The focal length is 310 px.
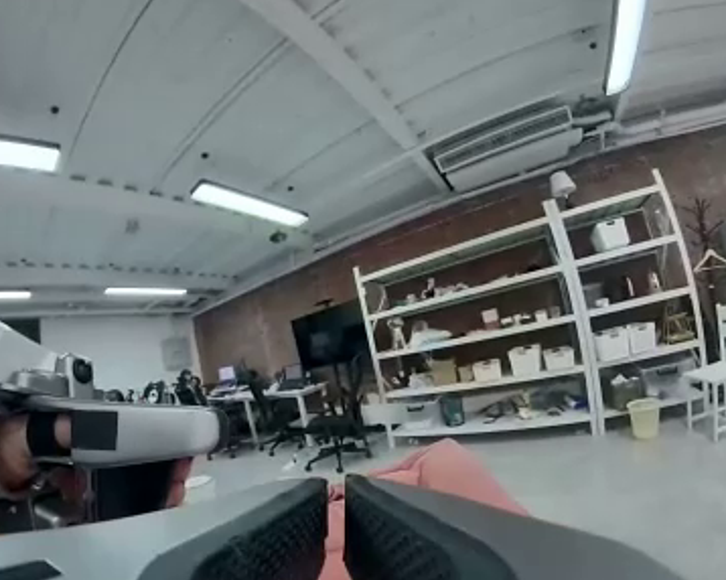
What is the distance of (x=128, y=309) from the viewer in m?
4.940

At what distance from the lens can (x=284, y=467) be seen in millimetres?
3165

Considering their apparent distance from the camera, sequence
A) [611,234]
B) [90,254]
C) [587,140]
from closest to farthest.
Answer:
[611,234] < [587,140] < [90,254]

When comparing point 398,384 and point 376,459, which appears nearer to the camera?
point 376,459

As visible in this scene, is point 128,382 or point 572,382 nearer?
point 572,382

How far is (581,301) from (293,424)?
3938 mm

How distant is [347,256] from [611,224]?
314.6 cm

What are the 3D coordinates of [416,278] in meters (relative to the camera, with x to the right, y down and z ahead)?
(0.652, -0.139, 3.704)

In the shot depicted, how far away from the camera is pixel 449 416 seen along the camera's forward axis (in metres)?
3.016

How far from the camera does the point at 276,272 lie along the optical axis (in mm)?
4923

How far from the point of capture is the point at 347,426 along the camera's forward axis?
3.179m

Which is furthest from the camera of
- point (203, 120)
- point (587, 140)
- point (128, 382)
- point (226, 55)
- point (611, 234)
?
point (128, 382)

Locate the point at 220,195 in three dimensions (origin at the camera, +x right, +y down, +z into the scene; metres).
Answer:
(-1.281, -0.886, 2.575)

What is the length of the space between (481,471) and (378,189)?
348.5 cm

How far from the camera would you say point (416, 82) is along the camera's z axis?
2.187 m

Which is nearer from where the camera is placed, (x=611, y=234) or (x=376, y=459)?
(x=611, y=234)

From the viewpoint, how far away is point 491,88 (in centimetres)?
234.1

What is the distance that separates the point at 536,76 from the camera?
86.97 inches

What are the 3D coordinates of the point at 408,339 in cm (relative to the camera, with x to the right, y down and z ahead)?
(54.4, 58.1, 356.0)

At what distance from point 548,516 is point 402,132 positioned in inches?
120.68

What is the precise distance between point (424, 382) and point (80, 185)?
13.027ft

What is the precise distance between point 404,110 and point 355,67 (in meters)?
0.734

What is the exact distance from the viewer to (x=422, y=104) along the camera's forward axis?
2.446 m
